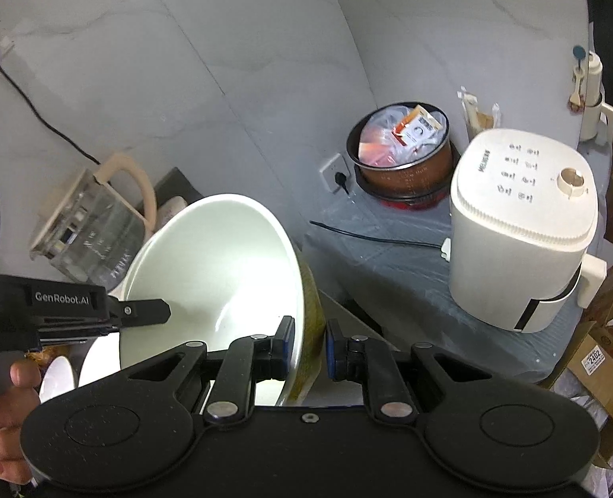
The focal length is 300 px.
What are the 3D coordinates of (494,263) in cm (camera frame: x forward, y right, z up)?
(28.4, 21.3, -1.4)

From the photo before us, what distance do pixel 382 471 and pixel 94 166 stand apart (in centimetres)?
54.5

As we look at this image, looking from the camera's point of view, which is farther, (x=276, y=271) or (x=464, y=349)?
(x=464, y=349)

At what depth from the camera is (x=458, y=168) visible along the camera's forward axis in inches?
12.45

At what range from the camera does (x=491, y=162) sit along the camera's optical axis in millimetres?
286

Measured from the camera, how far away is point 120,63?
0.34 metres

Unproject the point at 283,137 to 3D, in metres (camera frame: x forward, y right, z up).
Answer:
(0.630, -0.052, 0.253)

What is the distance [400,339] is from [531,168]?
16.63 inches

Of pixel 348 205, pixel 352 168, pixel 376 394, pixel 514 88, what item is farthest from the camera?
pixel 352 168

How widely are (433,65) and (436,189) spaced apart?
0.29 metres

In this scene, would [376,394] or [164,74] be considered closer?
[376,394]

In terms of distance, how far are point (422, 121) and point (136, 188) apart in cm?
54.2

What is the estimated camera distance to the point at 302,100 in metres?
0.61

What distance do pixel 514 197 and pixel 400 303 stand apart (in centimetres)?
32.0

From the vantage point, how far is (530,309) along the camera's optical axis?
0.30m

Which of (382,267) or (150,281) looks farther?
(382,267)

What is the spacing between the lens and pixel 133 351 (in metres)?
0.17

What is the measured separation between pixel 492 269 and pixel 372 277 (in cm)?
28.0

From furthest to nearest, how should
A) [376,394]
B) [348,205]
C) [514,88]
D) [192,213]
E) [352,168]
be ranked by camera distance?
[352,168]
[348,205]
[514,88]
[192,213]
[376,394]

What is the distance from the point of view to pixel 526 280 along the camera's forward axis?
263mm

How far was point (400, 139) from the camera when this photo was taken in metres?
0.52

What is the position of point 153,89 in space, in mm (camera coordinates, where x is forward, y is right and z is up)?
(404, -263, 279)

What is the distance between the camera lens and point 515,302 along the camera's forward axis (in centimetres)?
30.6
